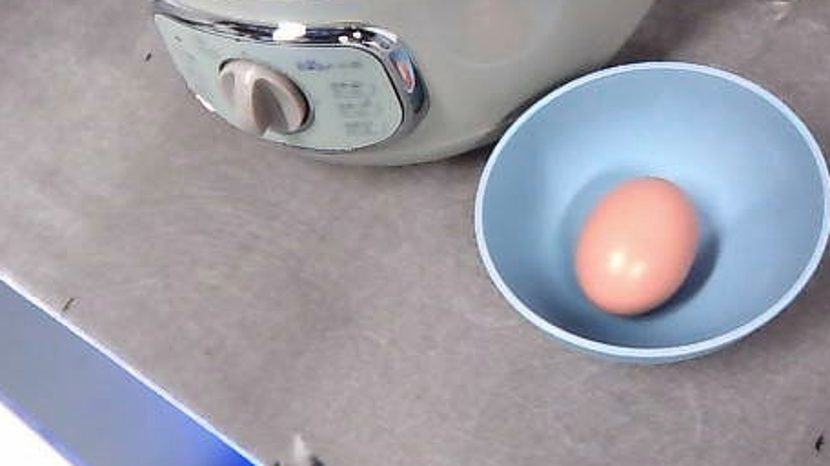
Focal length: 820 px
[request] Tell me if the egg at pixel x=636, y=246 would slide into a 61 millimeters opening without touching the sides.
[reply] Yes
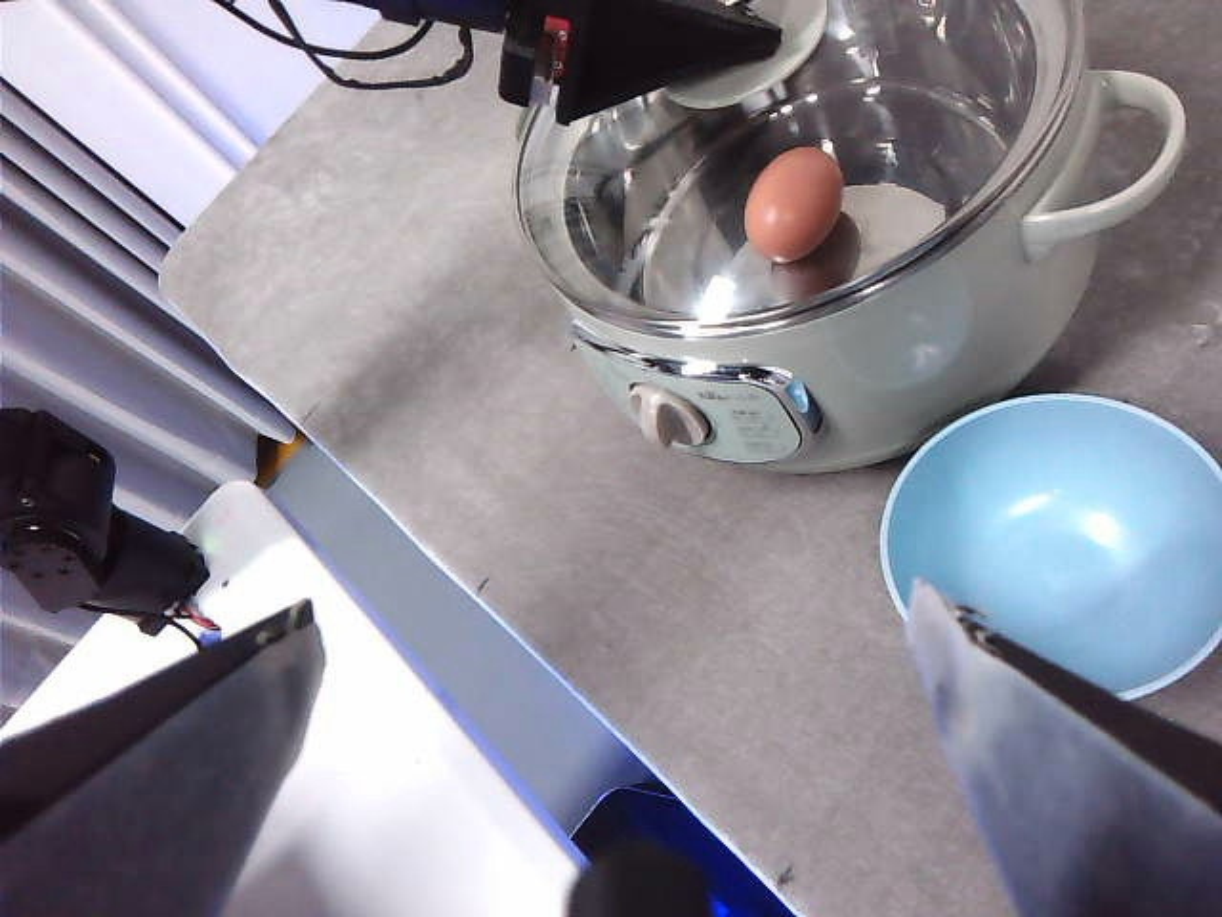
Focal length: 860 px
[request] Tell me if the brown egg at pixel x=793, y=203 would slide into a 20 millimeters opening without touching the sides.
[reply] No
